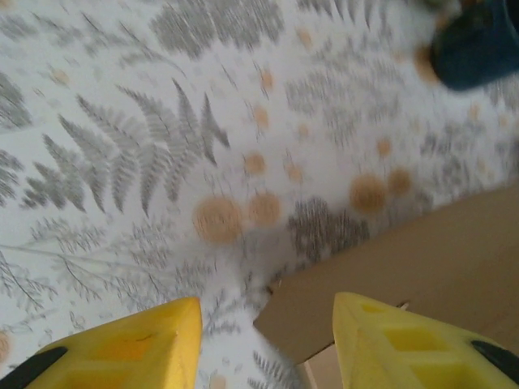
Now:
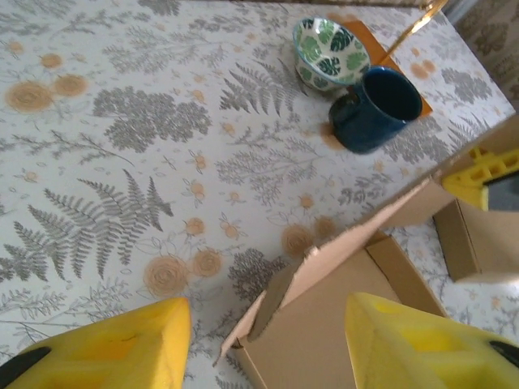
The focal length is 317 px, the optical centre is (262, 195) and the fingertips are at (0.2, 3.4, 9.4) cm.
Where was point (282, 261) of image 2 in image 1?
[347, 214]
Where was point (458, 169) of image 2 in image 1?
out of view
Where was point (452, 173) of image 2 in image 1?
out of view
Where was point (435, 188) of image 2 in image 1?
out of view
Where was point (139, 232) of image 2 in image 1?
[190, 163]
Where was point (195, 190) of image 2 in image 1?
[257, 117]
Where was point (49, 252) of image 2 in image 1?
[86, 177]
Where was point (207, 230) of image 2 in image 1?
[267, 169]
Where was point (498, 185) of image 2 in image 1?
out of view
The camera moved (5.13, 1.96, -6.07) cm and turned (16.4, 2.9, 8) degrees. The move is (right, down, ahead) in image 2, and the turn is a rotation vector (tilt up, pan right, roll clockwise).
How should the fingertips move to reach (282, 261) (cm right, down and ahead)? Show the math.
Same point in image 1: (347, 214)
Lens distortion: small
Without the rotation = (347, 214) rotated by (-16.4, -2.9, -8) degrees = (343, 296)
Shift in x = 343 - 282 = 61 px
Pixels from centre = 343 - 262 = 81 px
Depth = (focal length * move right - pixels from centre * move ahead) / shift = (317 * 5.13 - 81 * (-6.07)) / 61 = (1626.21 - (-491.67)) / 61 = 2117.88 / 61 = 34.7 cm
Right of the camera = (x - centre x) * depth / focal length = (282 - 262) * 34.7 / 317 = 2.2 cm
Down from the camera = (y - centre y) * depth / focal length = (261 - 195) * 34.7 / 317 = 7.2 cm
Offset = (right, down, depth) - fingertips = (2.2, 7.2, 34.7) - (0.2, 3.4, 9.4) = (2.0, 3.8, 25.3) cm
Would the fingertips close on that exact spot? no
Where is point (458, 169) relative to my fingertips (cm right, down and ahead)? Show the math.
Same point in image 1: out of view, so can't triangulate
Depth by eye: about 26.4 cm
Right of the camera: about 16.5 cm
Down from the camera: about -2.1 cm
Offset = (right, down, depth) - fingertips = (16.5, -2.1, 26.4) - (0.2, 3.4, 9.4) = (16.3, -5.5, 17.0) cm
Would the fingertips close on that exact spot? no
